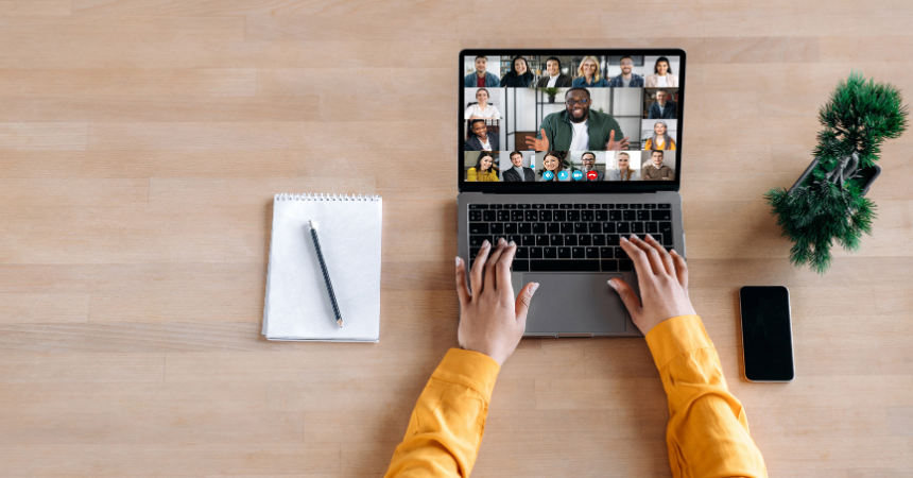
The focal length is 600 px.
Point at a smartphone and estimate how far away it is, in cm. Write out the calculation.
Position in the image: (767, 334)
Edges: (761, 287), (772, 380)
Apparent size = √((772 − 761)² + (380 − 287)²) = 94 px
Physical size ≈ 12.8 cm
Distance from the camera = focal length × physical size ÷ apparent size = 600 × 12.8 ÷ 94 = 81.7 cm
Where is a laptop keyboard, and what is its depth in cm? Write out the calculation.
Position in the image: (568, 232)
Edges: (470, 234), (670, 232)
Apparent size = √((670 − 470)² + (234 − 232)²) = 200 px
Physical size ≈ 27.5 cm
Distance from the camera = focal length × physical size ÷ apparent size = 600 × 27.5 ÷ 200 = 82.5 cm
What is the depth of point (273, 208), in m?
0.858
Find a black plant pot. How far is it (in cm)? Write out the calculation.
Position in the image: (862, 171)
Edges: (799, 176), (880, 173)
Apparent size = √((880 − 799)² + (176 − 173)²) = 81 px
Physical size ≈ 10.8 cm
Distance from the camera = focal length × physical size ÷ apparent size = 600 × 10.8 ÷ 81 = 80.0 cm
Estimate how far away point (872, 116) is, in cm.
67.6
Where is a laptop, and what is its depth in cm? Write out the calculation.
Position in the image: (570, 172)
Edges: (568, 49), (572, 336)
Apparent size = √((572 − 568)² + (336 − 49)²) = 287 px
Physical size ≈ 38.9 cm
Distance from the camera = focal length × physical size ÷ apparent size = 600 × 38.9 ÷ 287 = 81.3 cm
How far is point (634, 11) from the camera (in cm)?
90.1
